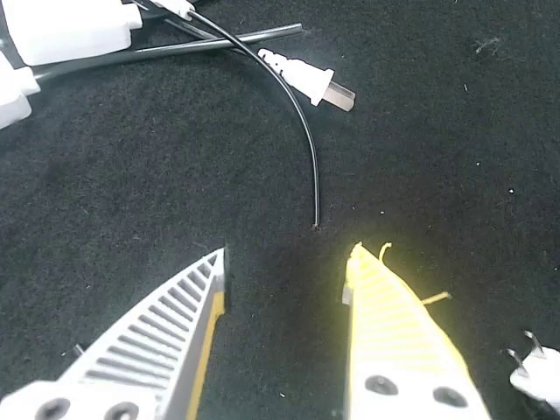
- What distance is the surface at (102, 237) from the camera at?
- Depth: 176mm.
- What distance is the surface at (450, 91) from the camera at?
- Depth: 220mm.
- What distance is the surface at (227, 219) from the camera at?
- Depth: 186mm.
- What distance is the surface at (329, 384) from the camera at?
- Depth: 175mm.
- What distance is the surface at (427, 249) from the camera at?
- Depth: 196mm.
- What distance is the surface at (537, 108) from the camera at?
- Depth: 225mm.
